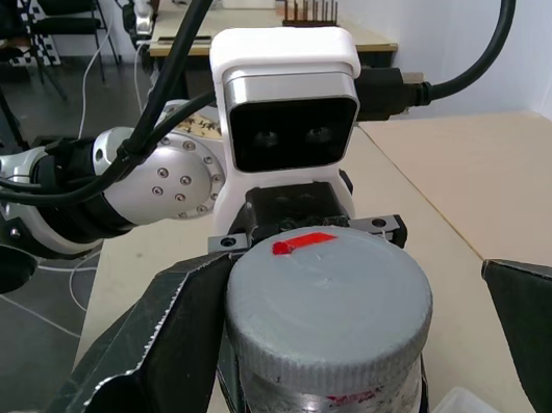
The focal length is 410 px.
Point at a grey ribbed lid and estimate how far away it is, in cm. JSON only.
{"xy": [328, 289], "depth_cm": 9.2}
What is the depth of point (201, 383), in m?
0.073
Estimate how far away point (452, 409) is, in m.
0.300
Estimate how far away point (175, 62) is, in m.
0.142
